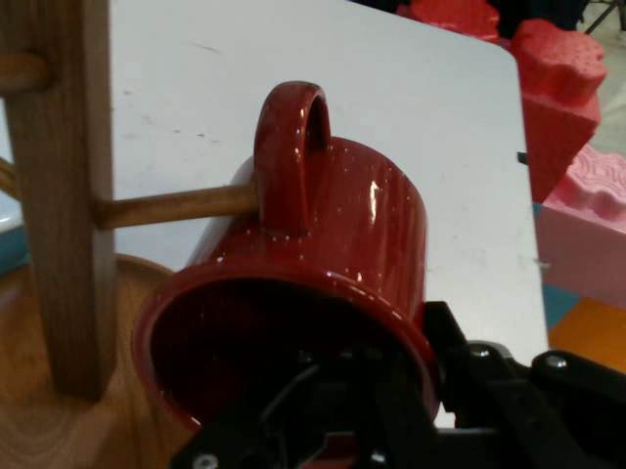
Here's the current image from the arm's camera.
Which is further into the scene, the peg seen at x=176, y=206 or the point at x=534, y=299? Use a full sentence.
Out of the peg seen at x=176, y=206 and the point at x=534, y=299, the one further from the camera is the point at x=534, y=299.
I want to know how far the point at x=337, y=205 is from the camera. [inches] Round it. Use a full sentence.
In this image, the depth of the point at x=337, y=205 is roughly 6 inches.
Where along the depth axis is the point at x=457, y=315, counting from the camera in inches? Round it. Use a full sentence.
The distance between the lens and the point at x=457, y=315 is 15 inches.
